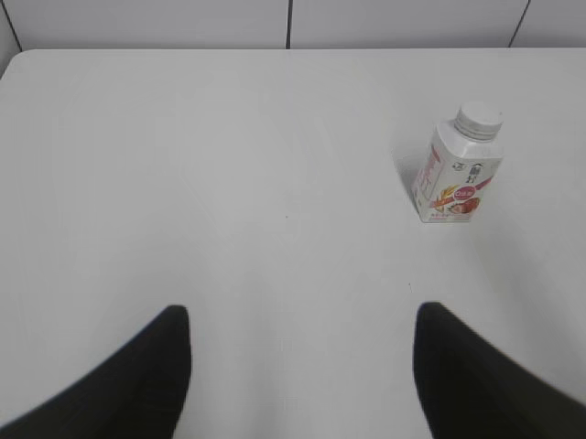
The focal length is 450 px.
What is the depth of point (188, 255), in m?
0.385
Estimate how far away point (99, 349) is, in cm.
32.5
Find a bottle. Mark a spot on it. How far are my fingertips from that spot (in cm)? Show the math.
Where the fingertips would meet: at (303, 328), depth ≈ 12.0 cm
Bottle: at (457, 175), depth ≈ 37.9 cm
Ahead = object depth - fingertip depth = 37.9 - 12.0 = 25.9 cm
Right of the fingertips ≈ 13.3 cm
Down from the fingertips ≈ -5.9 cm
Total distance = √(ahead² + right² + down²) = √(25.9² + 13.3² + (-5.9)²) = 29.7 cm
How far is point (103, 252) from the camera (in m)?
0.382
